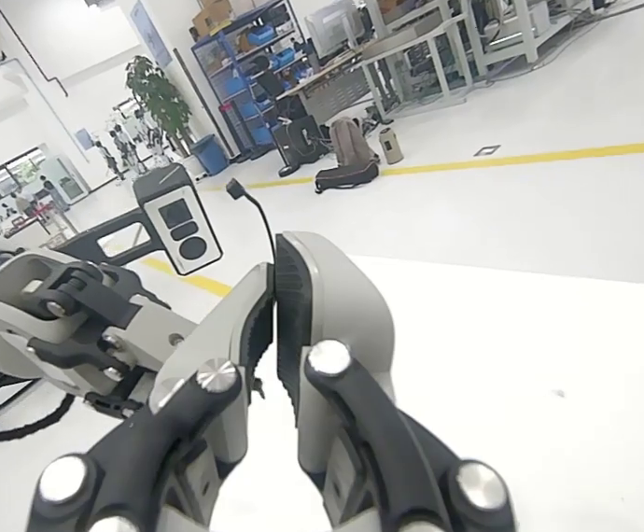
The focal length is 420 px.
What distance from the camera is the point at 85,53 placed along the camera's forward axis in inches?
243.10

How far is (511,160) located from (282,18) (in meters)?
3.267

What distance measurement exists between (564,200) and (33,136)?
7355 mm

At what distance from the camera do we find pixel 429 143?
3186 mm

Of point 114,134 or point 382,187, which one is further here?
point 114,134

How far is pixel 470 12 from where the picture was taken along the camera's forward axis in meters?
3.500

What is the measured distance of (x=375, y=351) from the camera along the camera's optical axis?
0.328ft

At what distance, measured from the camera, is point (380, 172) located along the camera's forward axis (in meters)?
3.146

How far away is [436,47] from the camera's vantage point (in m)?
3.806

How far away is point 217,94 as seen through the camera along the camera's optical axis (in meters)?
4.742

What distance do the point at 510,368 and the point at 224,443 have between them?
46.9cm

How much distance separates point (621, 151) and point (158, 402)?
2492 millimetres

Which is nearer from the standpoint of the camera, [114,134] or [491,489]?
[491,489]

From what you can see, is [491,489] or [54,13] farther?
[54,13]

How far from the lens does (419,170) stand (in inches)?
113.31

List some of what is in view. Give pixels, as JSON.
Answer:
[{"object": "thin black zip tie", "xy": [263, 223]}]

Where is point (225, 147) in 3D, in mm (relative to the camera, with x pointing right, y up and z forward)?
(-1266, 1517, 5162)

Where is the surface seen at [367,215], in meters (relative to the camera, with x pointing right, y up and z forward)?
(0.257, 0.319, 2.650)
